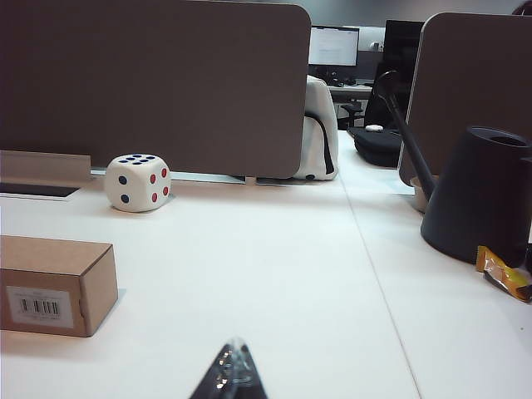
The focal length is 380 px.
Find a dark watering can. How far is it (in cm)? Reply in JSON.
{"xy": [478, 195], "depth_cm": 51.6}
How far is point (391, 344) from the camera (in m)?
0.37
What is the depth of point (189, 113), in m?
0.74
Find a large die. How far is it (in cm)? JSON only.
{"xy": [139, 182], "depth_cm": 61.1}
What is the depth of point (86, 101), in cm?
73.6
